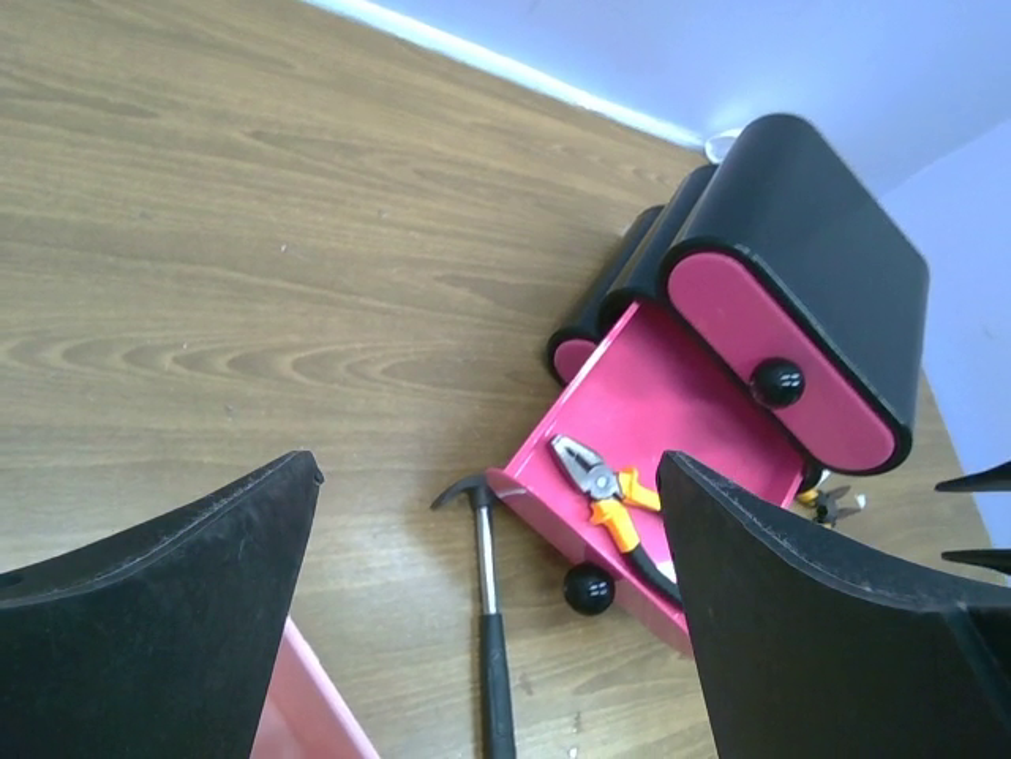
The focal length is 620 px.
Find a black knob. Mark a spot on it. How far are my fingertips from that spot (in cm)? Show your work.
Where the fingertips would meet: at (483, 465), depth ≈ 14.9 cm
Black knob: at (588, 589), depth ≈ 35.1 cm
Forward = object depth − fingertip depth = 35.1 − 14.9 = 20.2 cm
Right of the fingertips ≈ 5.1 cm
Down from the fingertips ≈ 9.6 cm
Total distance = √(forward² + right² + down²) = √(20.2² + 5.1² + 9.6²) = 22.9 cm
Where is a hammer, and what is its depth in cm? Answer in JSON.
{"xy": [496, 699], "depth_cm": 35.2}
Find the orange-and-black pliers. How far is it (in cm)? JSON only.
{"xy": [612, 490], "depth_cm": 38.3}
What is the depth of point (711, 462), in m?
0.432
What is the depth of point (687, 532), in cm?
12.7
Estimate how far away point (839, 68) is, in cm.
67.9
